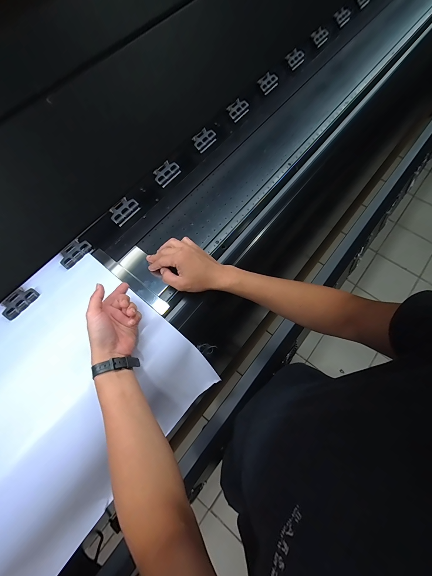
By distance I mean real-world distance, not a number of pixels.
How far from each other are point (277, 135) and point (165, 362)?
0.609m

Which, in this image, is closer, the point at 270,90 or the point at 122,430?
the point at 122,430

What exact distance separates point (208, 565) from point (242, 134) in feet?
2.621

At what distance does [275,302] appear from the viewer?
0.449 meters

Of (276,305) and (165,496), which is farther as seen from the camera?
(276,305)

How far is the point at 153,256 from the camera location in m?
0.511

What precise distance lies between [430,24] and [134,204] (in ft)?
3.295

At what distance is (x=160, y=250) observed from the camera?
19.96 inches

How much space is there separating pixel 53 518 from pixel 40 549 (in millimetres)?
48

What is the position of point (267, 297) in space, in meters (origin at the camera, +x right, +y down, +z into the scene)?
(0.092, 0.016, 0.449)

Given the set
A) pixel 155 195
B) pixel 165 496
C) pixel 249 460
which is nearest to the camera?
pixel 165 496

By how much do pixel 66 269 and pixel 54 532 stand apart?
0.490 metres

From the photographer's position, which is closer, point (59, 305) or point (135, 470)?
point (135, 470)

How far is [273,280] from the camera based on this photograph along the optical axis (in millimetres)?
460

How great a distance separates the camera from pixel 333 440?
352 millimetres

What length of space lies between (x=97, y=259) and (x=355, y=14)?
3.754 feet

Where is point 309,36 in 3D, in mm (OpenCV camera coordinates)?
(281, -759, 753)

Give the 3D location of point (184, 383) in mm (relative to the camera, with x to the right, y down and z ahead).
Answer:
(-64, 191, 501)

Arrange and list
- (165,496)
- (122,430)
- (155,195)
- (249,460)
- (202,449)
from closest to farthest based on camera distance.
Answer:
(165,496)
(122,430)
(249,460)
(202,449)
(155,195)

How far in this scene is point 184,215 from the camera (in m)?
0.570

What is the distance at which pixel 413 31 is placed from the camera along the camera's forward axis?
68.5 centimetres

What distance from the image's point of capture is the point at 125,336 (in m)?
0.429

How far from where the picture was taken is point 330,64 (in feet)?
2.546
